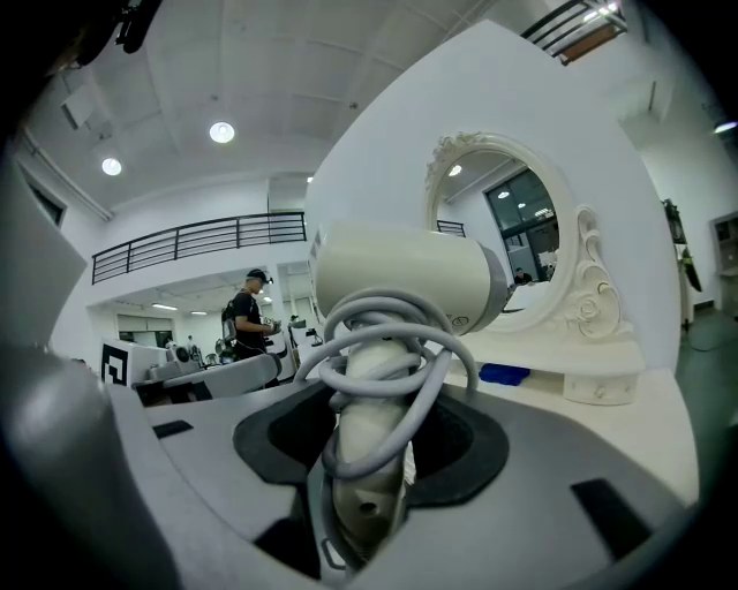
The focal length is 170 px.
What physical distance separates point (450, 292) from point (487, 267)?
0.109 ft

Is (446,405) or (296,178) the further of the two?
(296,178)

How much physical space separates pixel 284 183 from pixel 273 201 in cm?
63.6

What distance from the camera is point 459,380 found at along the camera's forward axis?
1.730 feet

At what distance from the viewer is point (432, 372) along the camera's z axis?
0.270ft

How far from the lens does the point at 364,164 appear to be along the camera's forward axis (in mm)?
1075

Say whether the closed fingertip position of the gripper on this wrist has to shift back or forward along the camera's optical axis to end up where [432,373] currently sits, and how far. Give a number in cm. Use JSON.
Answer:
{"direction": "back", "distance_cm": 2.5}

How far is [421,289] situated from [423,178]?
2.508ft

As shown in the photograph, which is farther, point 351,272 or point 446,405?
point 351,272

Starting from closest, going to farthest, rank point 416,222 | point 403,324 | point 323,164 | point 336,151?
point 403,324
point 416,222
point 336,151
point 323,164

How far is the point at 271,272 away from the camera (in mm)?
3315

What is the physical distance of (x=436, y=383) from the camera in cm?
7.9

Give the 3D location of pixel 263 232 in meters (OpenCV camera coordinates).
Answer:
(-2.439, -1.396, 3.457)

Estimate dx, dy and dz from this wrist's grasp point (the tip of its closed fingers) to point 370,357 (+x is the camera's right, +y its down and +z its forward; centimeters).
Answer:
(0.7, -1.8, -1.5)

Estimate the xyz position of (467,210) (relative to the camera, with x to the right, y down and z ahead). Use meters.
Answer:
(3.737, -3.252, 5.899)

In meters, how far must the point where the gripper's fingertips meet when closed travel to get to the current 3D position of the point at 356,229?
0.09

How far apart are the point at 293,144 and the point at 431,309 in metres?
5.38

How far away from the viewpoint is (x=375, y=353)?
0.09 m

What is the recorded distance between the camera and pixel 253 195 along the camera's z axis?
3.47m

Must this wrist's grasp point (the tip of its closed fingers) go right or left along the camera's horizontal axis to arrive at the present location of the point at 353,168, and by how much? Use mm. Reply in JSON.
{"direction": "left", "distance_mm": 139}

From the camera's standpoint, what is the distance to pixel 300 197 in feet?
13.26

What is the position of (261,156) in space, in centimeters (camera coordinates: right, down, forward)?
(-269.4, -337.4, 317.5)

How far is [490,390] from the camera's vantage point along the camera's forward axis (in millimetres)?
417

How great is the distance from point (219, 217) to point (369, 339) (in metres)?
4.89

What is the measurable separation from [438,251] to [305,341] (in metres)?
2.85

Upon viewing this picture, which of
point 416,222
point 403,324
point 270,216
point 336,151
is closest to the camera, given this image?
point 403,324

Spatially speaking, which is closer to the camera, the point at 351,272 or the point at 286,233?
the point at 351,272
